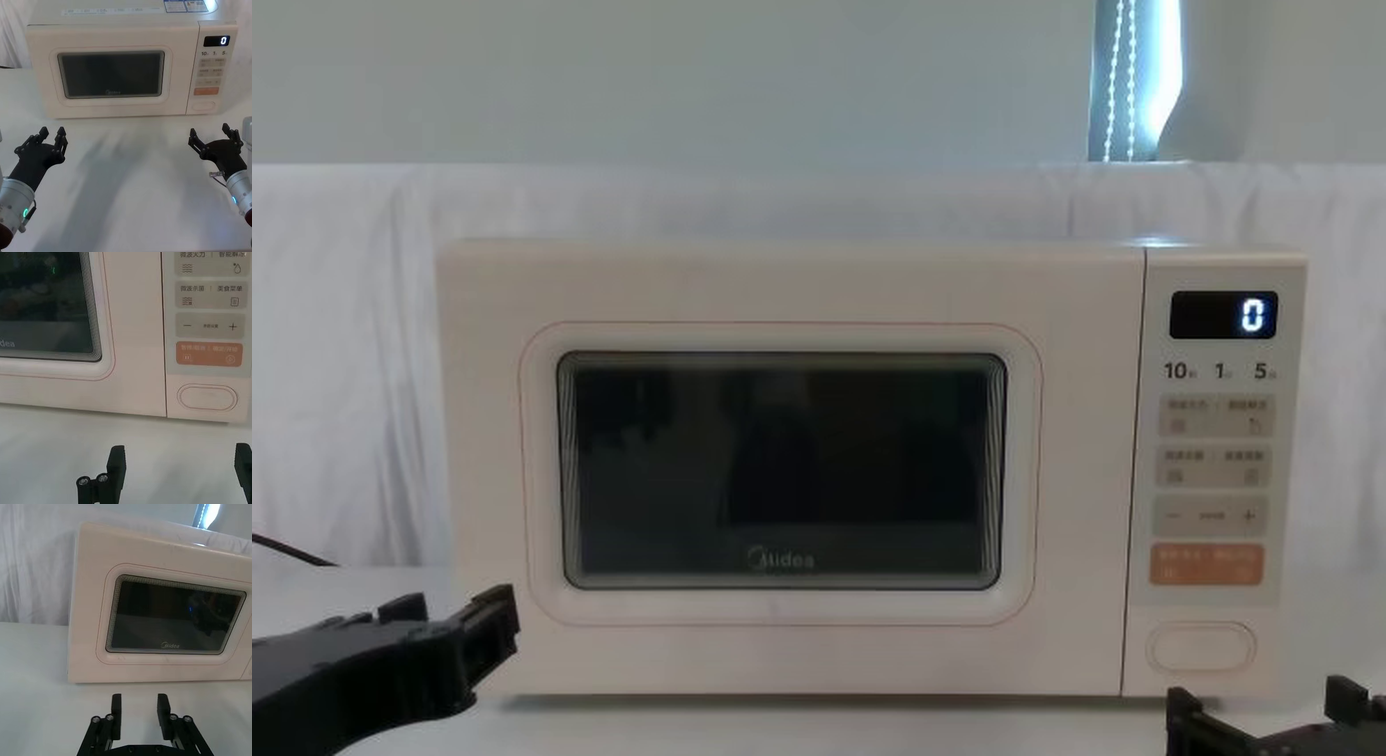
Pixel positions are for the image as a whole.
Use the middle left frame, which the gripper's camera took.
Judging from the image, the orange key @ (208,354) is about 59 mm long.
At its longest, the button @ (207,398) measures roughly 57 mm.
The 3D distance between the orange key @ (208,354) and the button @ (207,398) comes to 47 mm.
